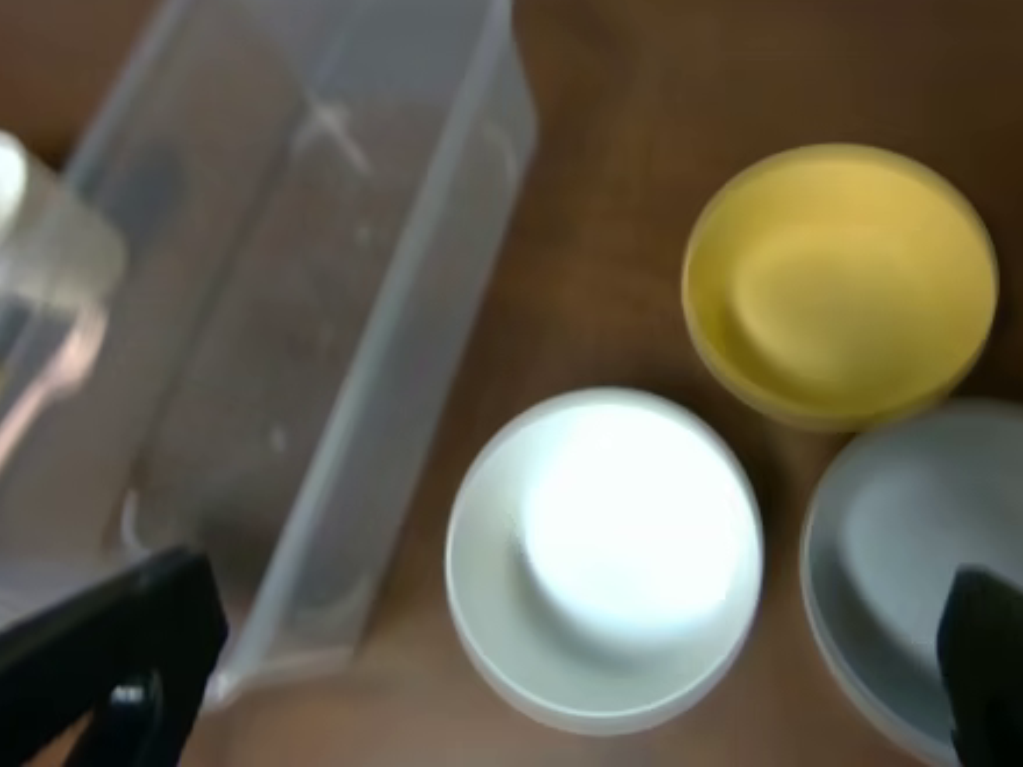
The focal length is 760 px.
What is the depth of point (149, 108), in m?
0.363
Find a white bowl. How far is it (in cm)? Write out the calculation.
Position in the image: (605, 533)
Edge pixels: (447, 561), (761, 561)
Span in the image = 761 - 447 = 314 px
Real span ≈ 12.2 cm
Distance from the camera = focal length × real span / span in the image = 760 × 12.2 / 314 = 29.5 cm
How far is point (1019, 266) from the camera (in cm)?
32.7
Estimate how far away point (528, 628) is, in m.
0.311
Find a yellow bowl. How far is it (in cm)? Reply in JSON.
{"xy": [838, 282], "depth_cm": 34.3}
